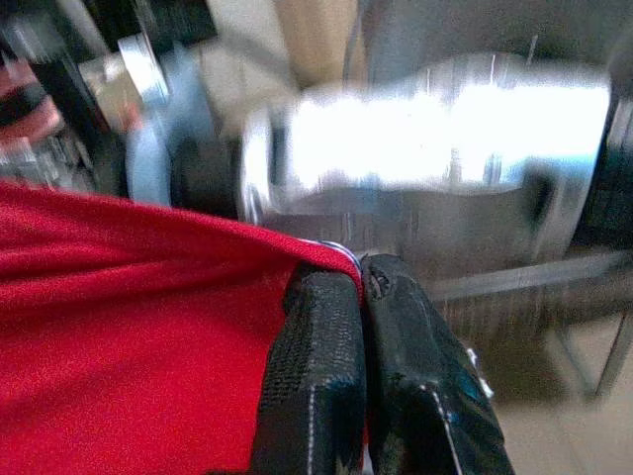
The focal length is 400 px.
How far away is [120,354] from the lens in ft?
0.35

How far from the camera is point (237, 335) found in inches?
4.12

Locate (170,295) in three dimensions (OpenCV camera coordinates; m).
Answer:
(-0.038, 0.015, 0.104)

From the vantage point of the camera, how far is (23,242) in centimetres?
9.9

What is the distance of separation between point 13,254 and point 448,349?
103mm

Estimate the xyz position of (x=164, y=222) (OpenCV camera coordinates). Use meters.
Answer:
(-0.034, -0.003, 0.088)

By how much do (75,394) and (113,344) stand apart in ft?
0.06

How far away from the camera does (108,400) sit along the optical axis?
10.9 centimetres

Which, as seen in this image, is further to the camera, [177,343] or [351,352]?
[177,343]

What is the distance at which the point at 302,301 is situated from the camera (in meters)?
0.07

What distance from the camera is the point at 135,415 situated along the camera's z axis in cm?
10.8

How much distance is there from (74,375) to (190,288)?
4.2cm

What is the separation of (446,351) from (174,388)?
0.252 ft

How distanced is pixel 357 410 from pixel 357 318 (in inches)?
0.59

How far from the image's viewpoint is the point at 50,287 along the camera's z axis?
0.10m

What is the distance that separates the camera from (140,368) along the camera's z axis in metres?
0.11

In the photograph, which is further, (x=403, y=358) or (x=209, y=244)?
(x=209, y=244)

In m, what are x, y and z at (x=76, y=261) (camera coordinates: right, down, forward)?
(-0.059, 0.006, 0.098)

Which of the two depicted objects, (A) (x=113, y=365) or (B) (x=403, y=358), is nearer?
(B) (x=403, y=358)

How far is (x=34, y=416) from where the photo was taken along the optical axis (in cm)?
11.0
